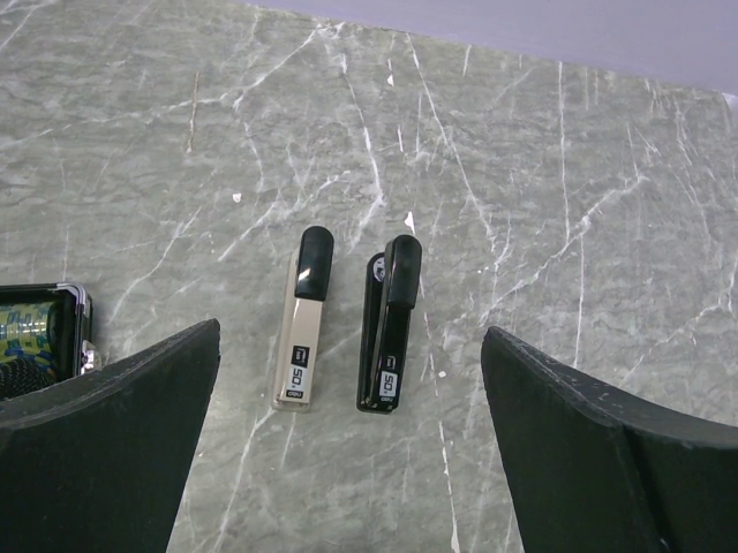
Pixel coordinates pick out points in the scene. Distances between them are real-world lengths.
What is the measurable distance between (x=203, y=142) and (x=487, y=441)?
39.6 centimetres

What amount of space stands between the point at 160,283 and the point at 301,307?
12.8 cm

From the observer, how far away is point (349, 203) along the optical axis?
1.531 ft

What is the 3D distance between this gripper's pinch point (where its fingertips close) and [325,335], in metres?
0.261

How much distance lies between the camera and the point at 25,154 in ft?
1.297

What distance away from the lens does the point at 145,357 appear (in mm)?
109

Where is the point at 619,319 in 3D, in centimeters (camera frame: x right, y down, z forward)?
(28.4, 4.5, 50.5)

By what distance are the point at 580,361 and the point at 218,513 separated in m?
0.372

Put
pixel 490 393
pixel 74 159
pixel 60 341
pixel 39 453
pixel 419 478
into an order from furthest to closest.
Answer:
pixel 74 159
pixel 419 478
pixel 60 341
pixel 490 393
pixel 39 453

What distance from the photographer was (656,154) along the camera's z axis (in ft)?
2.092

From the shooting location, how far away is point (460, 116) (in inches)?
21.95

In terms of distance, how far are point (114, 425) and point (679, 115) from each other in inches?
33.51

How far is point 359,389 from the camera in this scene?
39.1 cm

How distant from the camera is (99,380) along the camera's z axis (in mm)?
94

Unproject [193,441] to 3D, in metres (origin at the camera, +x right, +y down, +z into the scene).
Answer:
(-0.050, 0.047, 0.129)

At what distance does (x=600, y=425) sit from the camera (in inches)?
2.86

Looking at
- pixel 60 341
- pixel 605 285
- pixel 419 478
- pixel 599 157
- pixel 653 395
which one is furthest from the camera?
pixel 599 157

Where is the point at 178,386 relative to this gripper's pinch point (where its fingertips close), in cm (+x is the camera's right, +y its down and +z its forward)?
(-4.4, 1.0, -3.2)

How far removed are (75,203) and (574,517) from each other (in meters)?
0.440

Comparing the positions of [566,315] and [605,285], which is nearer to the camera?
[566,315]

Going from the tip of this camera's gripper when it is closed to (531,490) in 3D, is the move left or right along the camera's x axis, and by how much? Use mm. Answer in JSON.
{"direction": "right", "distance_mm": 43}

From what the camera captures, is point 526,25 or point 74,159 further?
point 526,25

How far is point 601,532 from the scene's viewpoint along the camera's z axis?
0.074 metres

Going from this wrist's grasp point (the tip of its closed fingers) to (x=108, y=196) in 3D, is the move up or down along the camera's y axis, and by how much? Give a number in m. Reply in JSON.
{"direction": "up", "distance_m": 0.092}

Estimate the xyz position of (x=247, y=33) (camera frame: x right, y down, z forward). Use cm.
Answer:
(-13.9, -28.3, 51.7)

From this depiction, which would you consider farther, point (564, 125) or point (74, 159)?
point (564, 125)

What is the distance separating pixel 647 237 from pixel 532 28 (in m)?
0.320
